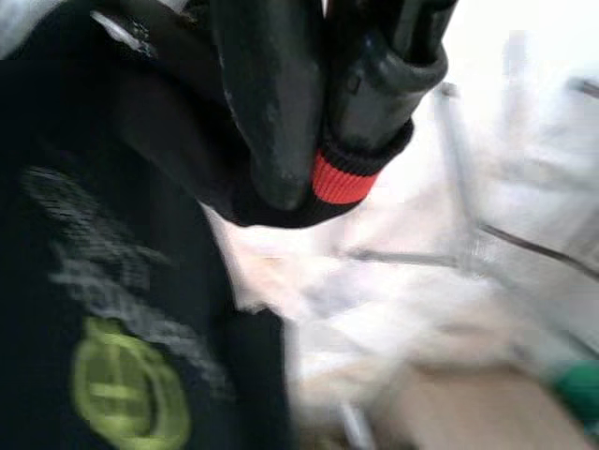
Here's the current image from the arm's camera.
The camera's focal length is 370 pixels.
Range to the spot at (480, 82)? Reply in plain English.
Its depth is about 86.5 centimetres.

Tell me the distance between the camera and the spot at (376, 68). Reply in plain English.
It's about 7.2 centimetres away.

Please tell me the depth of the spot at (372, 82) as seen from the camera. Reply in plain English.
Maybe 7.3 centimetres.

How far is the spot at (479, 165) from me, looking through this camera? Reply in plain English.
Approximately 98.4 centimetres.

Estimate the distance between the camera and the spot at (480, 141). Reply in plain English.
It's about 94.4 centimetres away.

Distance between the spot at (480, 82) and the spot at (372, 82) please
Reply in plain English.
approx 93.9 centimetres

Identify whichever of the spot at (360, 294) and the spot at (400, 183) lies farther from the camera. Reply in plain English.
It would be the spot at (360, 294).

